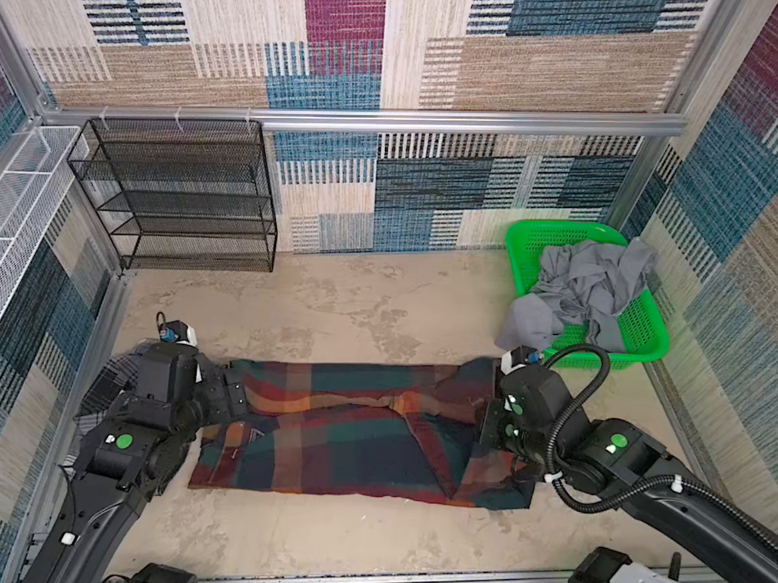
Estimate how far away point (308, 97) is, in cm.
95.8
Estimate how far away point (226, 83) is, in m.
0.931
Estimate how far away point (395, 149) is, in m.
1.065
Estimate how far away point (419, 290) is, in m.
1.166
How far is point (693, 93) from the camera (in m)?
0.933
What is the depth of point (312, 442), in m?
0.913
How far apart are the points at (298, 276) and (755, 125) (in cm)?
88.5
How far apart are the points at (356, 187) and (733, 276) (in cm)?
72.0
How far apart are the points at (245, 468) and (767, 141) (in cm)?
98.9
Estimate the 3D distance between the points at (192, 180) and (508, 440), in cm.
83.2
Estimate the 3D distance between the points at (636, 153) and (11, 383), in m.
1.295
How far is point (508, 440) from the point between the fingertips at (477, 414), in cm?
12.6
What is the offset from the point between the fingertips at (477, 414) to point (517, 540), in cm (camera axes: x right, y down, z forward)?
7.5, 21.4, 3.6
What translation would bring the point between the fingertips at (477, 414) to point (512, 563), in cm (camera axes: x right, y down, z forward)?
6.0, 24.1, 1.5
